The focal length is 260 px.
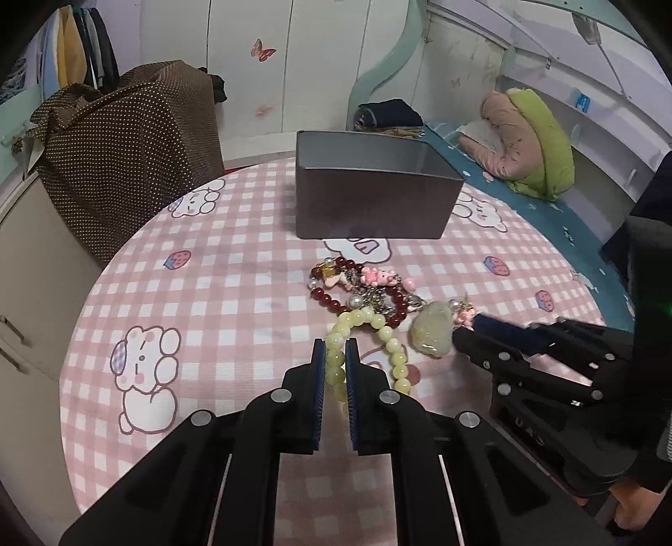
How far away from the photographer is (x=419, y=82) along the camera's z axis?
1.216m

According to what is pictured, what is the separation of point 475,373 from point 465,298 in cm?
6.7

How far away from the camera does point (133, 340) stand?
0.473ft

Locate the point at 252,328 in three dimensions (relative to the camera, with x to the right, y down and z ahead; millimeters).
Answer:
(-57, 32, 166)

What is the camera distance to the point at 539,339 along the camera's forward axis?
0.126 metres

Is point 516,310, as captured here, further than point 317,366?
Yes

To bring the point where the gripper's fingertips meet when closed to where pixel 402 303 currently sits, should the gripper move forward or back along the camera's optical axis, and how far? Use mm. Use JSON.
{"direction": "forward", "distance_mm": 54}

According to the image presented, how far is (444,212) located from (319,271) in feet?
0.423

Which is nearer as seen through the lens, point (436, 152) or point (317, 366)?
point (317, 366)

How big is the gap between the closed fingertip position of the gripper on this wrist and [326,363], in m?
0.009

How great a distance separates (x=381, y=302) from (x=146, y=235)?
0.788 feet

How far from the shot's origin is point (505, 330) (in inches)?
5.79

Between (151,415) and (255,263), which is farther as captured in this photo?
(255,263)

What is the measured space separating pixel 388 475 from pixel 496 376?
0.261 ft

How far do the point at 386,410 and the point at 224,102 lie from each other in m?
1.478

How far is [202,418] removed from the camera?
0.062 metres

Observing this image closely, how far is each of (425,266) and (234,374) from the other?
0.173m

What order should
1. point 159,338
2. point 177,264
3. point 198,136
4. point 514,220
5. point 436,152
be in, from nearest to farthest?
point 159,338 < point 177,264 < point 436,152 < point 514,220 < point 198,136

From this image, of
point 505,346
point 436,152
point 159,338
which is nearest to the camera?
point 505,346

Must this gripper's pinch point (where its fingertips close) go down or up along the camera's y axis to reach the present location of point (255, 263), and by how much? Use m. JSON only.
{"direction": "up", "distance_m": 0.049}

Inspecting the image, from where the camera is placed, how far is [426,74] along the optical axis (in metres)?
1.172

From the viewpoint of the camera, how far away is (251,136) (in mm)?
1229

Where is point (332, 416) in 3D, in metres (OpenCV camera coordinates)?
(-0.003, 0.077, 0.134)

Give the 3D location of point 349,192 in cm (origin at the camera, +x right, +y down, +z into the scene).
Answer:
(0.9, -6.9, 19.4)

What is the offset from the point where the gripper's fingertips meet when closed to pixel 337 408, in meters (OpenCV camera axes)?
(0.000, 0.038, 0.007)

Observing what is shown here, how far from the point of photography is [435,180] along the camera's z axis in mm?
192

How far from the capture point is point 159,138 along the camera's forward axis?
45.4 centimetres
